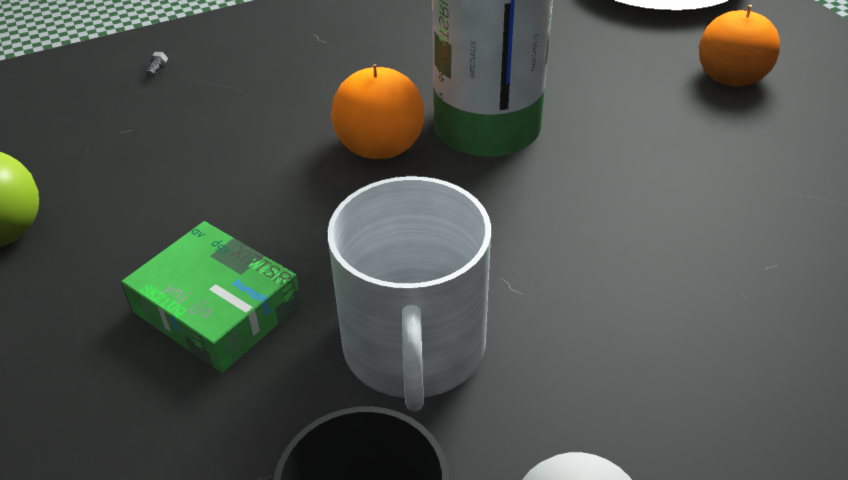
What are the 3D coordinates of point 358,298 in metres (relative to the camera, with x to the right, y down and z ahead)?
(-0.035, 0.031, 0.459)

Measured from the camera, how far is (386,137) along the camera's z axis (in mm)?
631

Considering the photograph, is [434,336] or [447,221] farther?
[447,221]

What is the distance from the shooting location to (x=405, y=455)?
1.337ft

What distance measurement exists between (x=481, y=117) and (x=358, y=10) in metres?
0.26

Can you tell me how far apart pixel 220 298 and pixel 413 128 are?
203mm

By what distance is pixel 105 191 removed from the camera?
2.127ft

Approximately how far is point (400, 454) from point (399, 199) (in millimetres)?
164

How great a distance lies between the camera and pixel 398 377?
0.49m

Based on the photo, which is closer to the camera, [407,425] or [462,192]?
[407,425]

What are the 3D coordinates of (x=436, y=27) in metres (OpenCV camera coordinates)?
(0.009, -0.155, 0.624)

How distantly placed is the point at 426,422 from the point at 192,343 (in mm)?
152

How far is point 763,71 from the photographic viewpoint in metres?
0.70

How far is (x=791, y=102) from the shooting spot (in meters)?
0.71

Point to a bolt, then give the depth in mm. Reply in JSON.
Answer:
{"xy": [156, 63], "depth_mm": 761}

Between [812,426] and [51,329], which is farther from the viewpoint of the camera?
[51,329]

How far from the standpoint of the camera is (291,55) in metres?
0.78

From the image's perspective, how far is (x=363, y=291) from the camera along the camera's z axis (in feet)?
1.48
